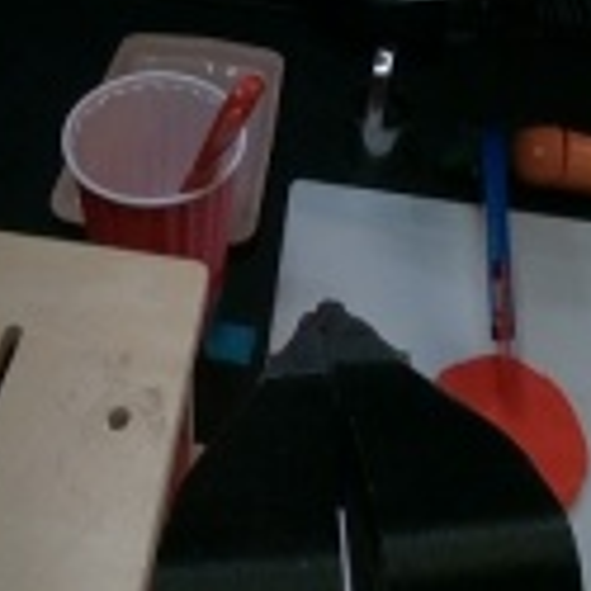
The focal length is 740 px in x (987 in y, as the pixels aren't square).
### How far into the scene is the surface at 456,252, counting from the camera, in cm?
51.7 centimetres.

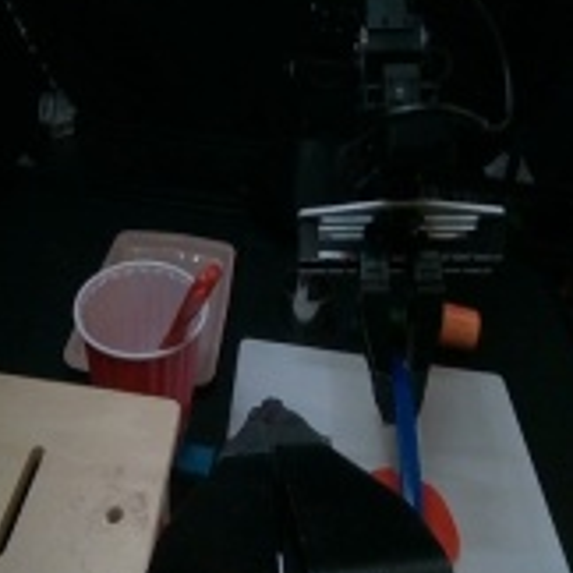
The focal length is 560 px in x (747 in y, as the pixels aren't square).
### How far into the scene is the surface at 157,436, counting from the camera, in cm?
33.8 centimetres.

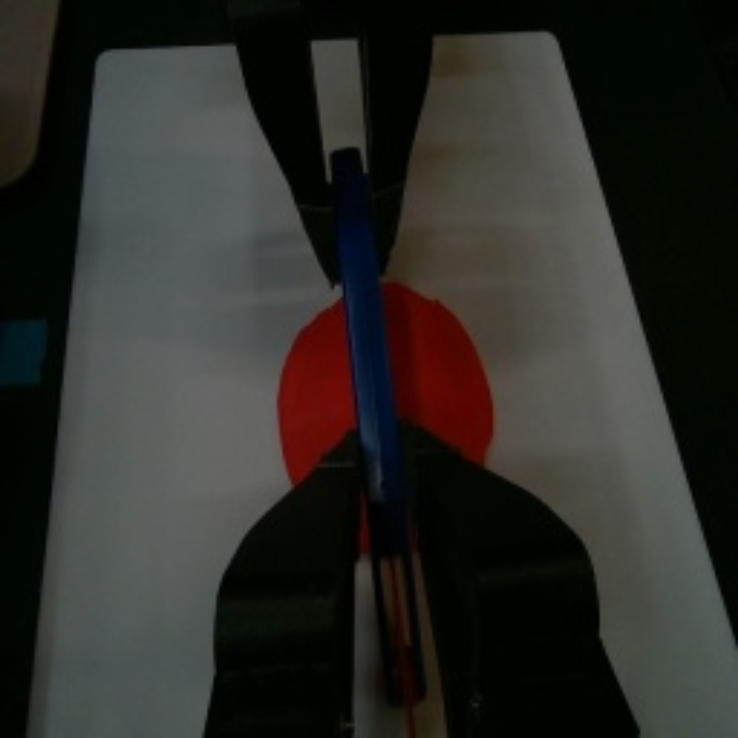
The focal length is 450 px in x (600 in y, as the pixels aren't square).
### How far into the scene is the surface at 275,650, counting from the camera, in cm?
7.0 centimetres.

